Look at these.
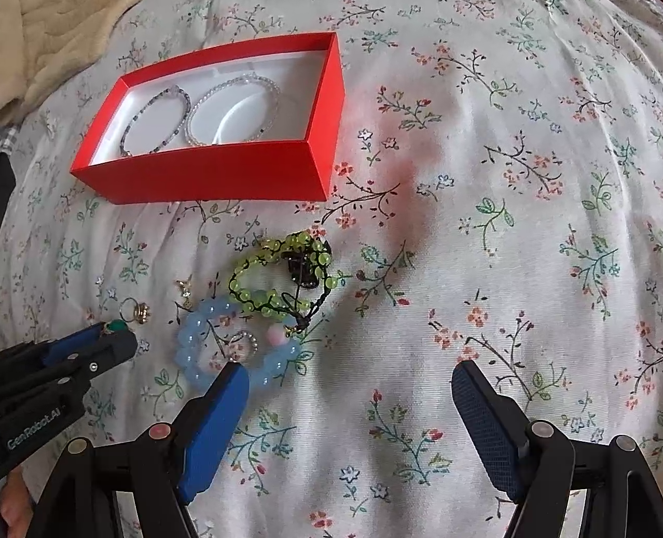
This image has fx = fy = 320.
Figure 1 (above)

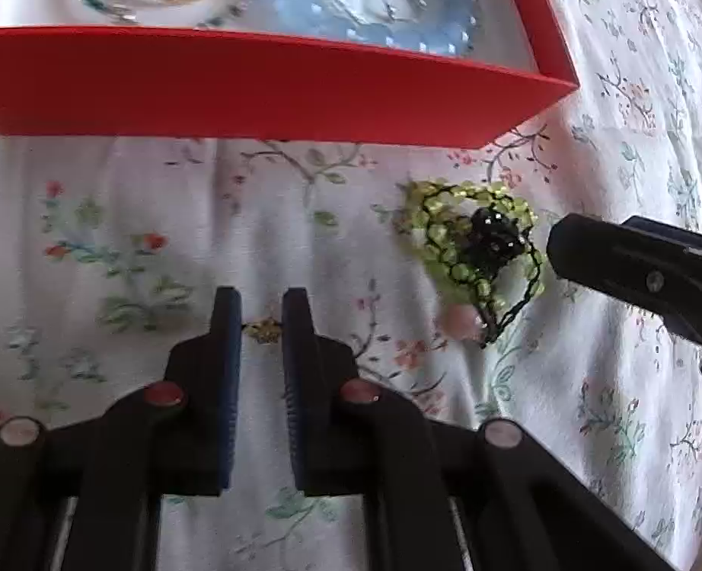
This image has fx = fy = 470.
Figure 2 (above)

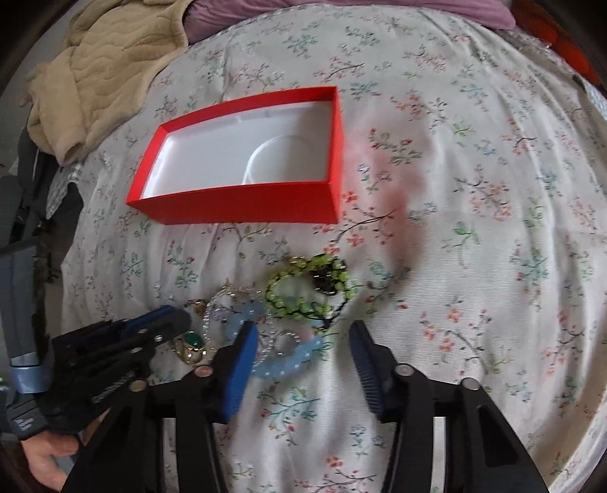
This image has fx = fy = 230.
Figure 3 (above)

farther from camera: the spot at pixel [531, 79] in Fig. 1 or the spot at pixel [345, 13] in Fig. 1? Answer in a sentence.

Of the two, the spot at pixel [531, 79] in Fig. 1 and the spot at pixel [345, 13] in Fig. 1, the farther is the spot at pixel [345, 13] in Fig. 1.

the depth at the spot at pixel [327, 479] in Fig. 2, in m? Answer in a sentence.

Along the camera's viewing axis, the spot at pixel [327, 479] in Fig. 2 is 0.07 metres out.

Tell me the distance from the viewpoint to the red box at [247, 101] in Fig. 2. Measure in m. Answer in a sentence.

The image puts the red box at [247, 101] in Fig. 2 at a depth of 0.12 metres.

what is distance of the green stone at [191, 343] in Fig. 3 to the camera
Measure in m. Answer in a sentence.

The distance between the camera and the green stone at [191, 343] in Fig. 3 comes out to 0.17 metres.

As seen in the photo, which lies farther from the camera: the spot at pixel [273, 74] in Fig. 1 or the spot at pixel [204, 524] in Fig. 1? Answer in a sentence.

For the spot at pixel [273, 74] in Fig. 1 versus the spot at pixel [204, 524] in Fig. 1, the deeper object is the spot at pixel [273, 74] in Fig. 1.

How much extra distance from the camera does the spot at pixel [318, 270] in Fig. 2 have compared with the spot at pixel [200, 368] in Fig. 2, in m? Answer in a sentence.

Relative to the camera, the spot at pixel [318, 270] in Fig. 2 is deeper than the spot at pixel [200, 368] in Fig. 2 by 0.05 metres.

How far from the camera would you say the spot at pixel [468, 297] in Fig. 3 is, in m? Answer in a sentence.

The camera depth at the spot at pixel [468, 297] in Fig. 3 is 0.13 metres.

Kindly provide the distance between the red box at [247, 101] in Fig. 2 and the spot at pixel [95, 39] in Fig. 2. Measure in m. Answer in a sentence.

Going straight from the red box at [247, 101] in Fig. 2 to the spot at pixel [95, 39] in Fig. 2 covers 0.05 metres.

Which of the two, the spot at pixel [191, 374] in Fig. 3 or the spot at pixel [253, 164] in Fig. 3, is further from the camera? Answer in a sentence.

Seen from the camera, of the spot at pixel [191, 374] in Fig. 3 and the spot at pixel [253, 164] in Fig. 3 the further one is the spot at pixel [253, 164] in Fig. 3.

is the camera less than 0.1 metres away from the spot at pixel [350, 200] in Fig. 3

no

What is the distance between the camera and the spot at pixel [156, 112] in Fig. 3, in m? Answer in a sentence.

The camera is separated from the spot at pixel [156, 112] in Fig. 3 by 0.27 metres.

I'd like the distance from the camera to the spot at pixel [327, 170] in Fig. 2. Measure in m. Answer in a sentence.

The distance from the camera to the spot at pixel [327, 170] in Fig. 2 is 0.15 metres.

